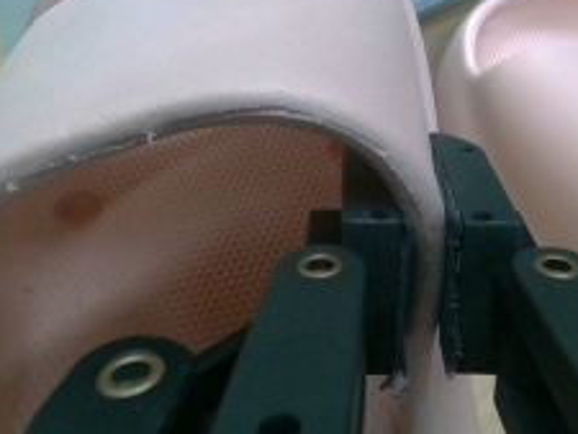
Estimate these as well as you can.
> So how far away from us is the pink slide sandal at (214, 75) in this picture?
about 0.088 m
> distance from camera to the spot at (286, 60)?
about 0.090 m
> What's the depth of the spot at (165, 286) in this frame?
about 0.134 m
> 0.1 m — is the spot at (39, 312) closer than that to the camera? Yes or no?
no
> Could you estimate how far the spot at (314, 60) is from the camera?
about 0.091 m
